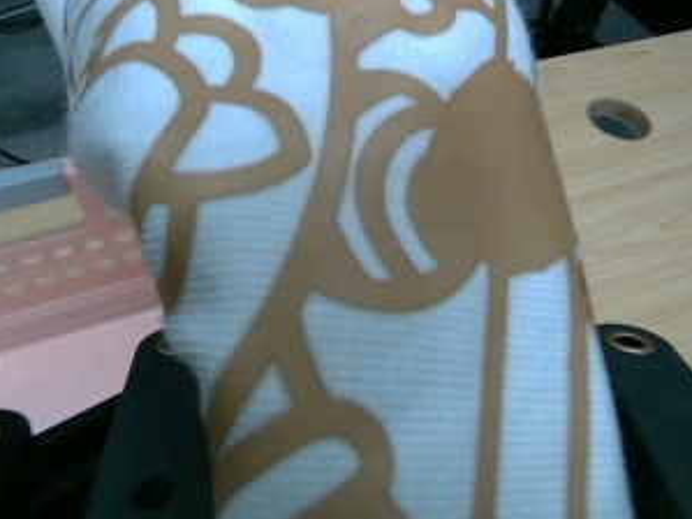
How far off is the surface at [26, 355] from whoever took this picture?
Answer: 0.251 meters
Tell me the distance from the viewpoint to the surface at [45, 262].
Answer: 0.248 meters
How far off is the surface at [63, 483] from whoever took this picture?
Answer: 0.069 meters
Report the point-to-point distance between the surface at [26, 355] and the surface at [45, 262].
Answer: 0.049 meters
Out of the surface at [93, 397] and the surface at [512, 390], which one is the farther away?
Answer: The surface at [93, 397]
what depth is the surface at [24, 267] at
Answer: 0.245 meters
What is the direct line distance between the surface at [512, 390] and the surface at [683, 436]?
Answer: 0.025 meters
